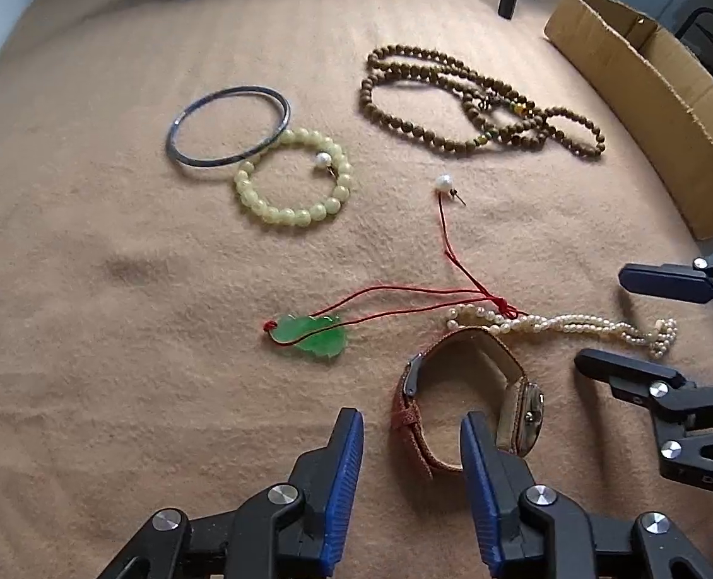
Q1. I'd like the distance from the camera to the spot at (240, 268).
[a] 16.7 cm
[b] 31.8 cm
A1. a

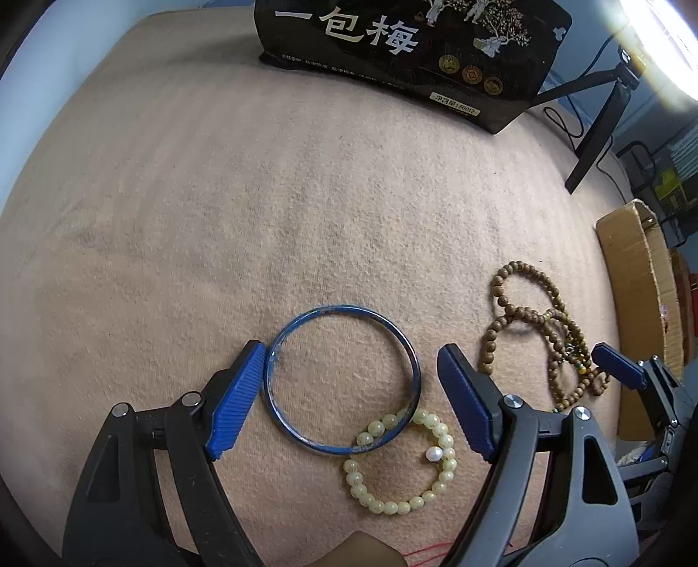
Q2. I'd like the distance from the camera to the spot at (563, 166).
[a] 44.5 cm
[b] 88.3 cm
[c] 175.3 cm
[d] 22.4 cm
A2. d

